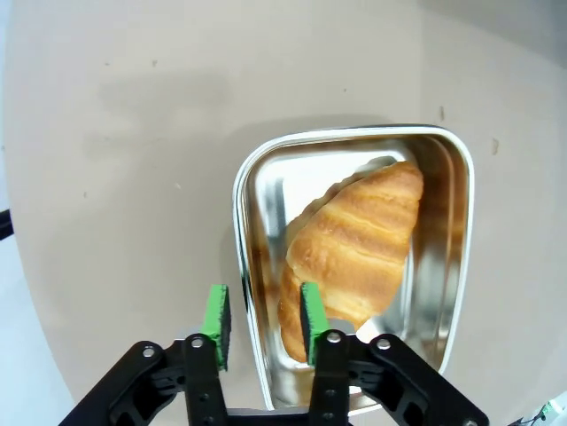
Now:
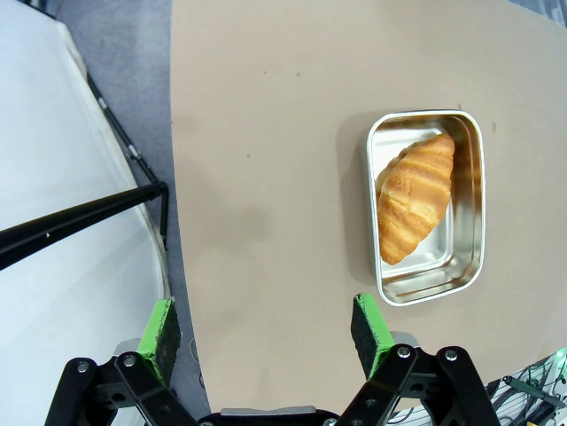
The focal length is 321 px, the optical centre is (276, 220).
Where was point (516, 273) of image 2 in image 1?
[497, 345]
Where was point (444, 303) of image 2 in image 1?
hidden
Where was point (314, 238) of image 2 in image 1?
[188, 312]
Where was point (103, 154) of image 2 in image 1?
hidden
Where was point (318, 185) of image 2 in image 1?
[188, 241]
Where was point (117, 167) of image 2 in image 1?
hidden
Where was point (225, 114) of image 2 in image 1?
[56, 134]
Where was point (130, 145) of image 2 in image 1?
hidden
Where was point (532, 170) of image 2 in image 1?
[542, 211]
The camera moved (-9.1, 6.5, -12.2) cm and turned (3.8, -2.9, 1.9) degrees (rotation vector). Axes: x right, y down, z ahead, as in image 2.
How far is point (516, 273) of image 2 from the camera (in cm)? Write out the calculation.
In image 1: (497, 345)
Lens distortion: too large to triangulate
Estimated depth ≈ 36.9 cm
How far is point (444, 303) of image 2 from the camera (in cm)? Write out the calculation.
In image 1: hidden, so can't triangulate
Estimated depth ≈ 37.1 cm
